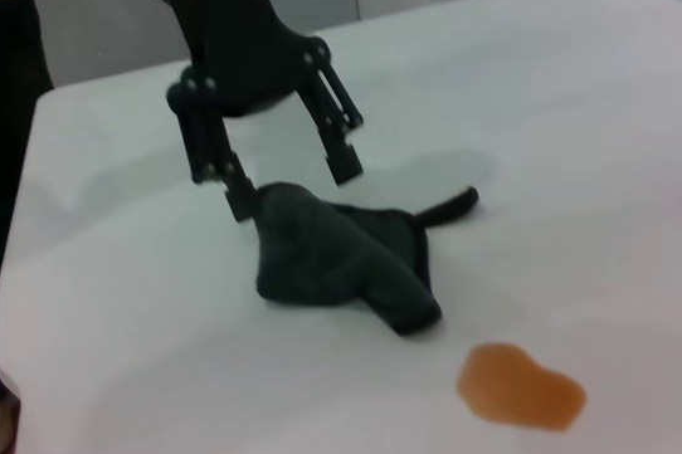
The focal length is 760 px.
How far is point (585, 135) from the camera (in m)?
0.52
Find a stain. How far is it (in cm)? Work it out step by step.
Location: (503, 386)
Edge pixels: (465, 365), (574, 419)
Size in the image = sqrt((574 - 465)^2 + (419 - 365)^2) = 122 px
True size ≈ 5.1 cm
Depth = focal length * true size / size in the image = 760 * 5.1 / 122 = 31.8 cm
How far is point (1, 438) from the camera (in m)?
1.42
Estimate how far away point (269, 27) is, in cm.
37.3
